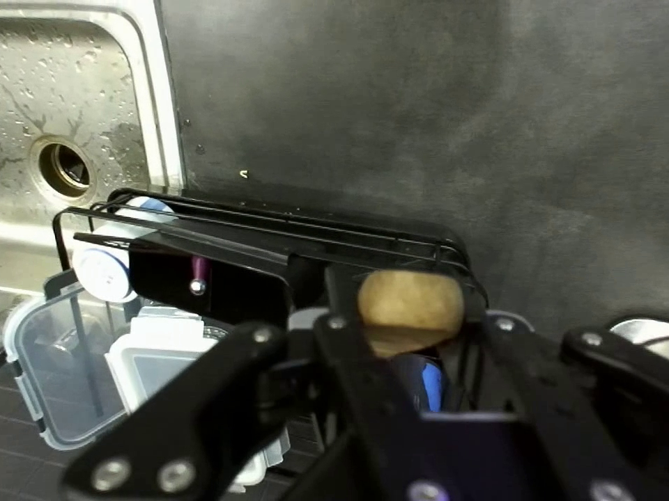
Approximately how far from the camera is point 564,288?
52.6cm

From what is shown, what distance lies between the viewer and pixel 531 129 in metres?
0.46

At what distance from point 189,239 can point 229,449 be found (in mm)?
343

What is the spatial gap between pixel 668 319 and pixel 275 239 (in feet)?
1.28

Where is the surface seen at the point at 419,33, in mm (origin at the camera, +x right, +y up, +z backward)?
(71, 182, -432)

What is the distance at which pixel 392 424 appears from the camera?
0.09m

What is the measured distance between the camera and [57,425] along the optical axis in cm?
53.0

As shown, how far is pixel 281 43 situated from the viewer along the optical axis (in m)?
0.46

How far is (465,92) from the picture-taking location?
45.1 centimetres

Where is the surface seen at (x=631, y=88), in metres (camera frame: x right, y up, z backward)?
(0.236, 0.130, -0.425)

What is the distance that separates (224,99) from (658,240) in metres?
0.43

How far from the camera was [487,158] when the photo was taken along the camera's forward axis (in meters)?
0.48

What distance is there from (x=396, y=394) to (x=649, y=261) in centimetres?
49.0

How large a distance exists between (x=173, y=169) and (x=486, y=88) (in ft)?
1.07

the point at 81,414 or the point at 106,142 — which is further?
the point at 106,142

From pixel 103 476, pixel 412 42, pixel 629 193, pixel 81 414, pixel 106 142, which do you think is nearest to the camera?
pixel 103 476

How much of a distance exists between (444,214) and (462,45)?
158 millimetres

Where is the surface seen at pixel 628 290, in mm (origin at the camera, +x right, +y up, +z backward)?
(283, -39, -513)

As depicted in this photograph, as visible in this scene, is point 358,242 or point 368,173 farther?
point 368,173

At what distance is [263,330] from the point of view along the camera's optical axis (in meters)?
0.12

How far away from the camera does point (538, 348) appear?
0.395 ft

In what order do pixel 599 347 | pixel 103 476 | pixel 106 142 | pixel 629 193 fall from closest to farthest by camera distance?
1. pixel 103 476
2. pixel 599 347
3. pixel 629 193
4. pixel 106 142
